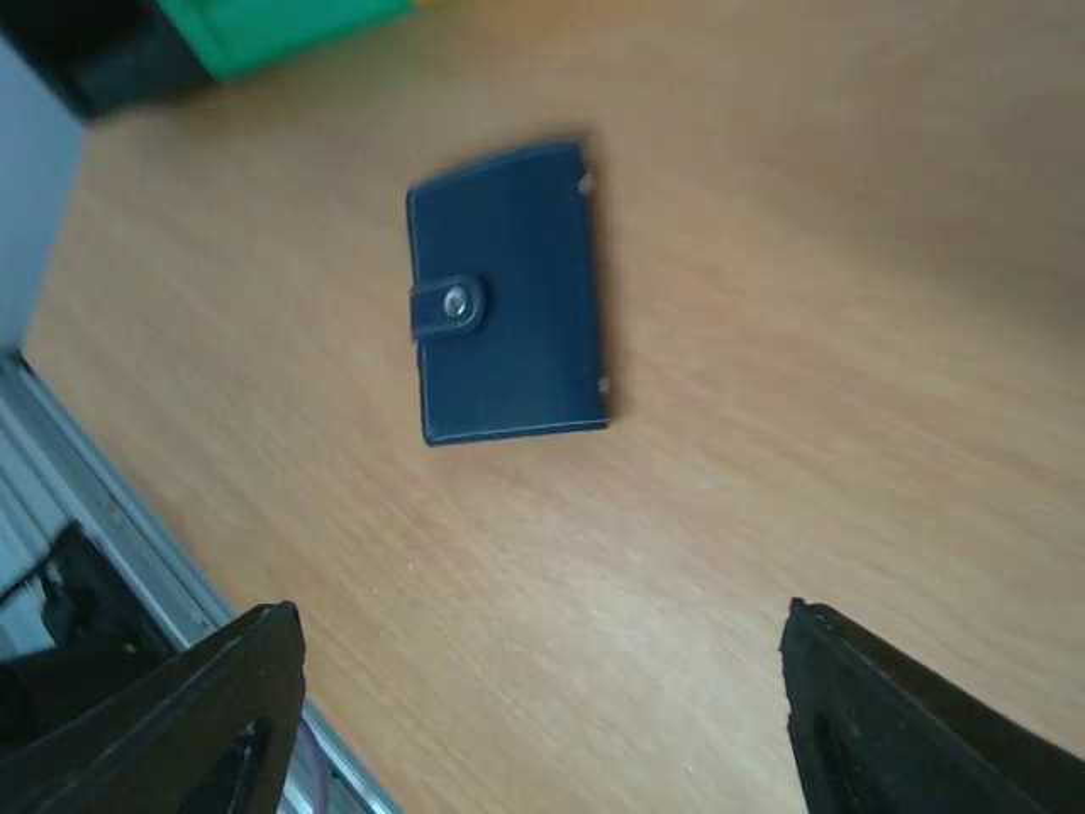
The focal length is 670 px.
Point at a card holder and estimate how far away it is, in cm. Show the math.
Location: (502, 258)
Edges: (492, 156), (514, 436)
Size in the image = √((514 - 492)² + (436 - 156)²) = 281 px
Real size ≈ 10.5 cm
Distance = focal length · real size / size in the image = 670 · 10.5 / 281 = 25.0 cm
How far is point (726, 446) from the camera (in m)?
0.22
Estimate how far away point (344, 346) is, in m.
0.31
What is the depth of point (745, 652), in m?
0.22
